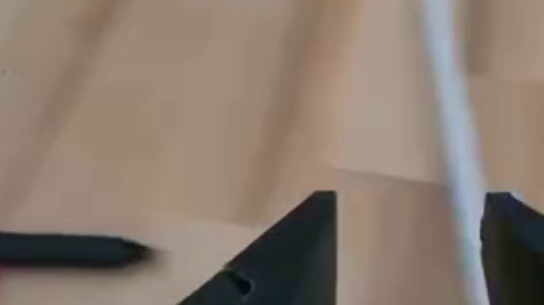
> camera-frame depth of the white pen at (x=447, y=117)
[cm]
Roughly 20.9 centimetres
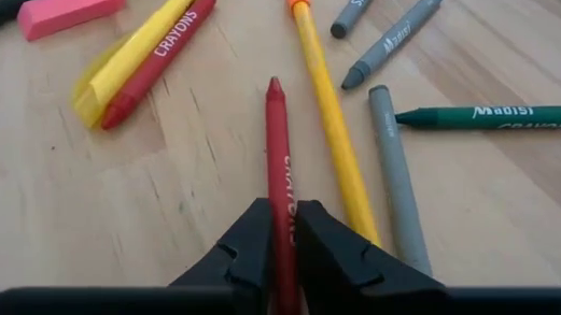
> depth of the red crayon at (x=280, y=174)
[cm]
Roughly 11.4 centimetres
